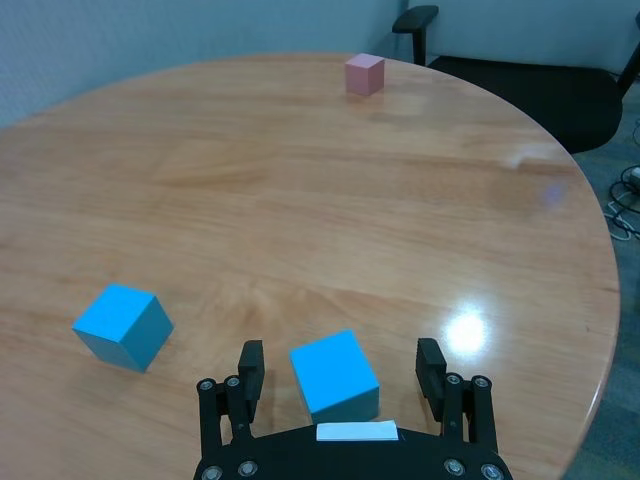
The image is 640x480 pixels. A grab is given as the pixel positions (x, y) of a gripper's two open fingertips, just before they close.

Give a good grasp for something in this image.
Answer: [[65, 363], [190, 338]]

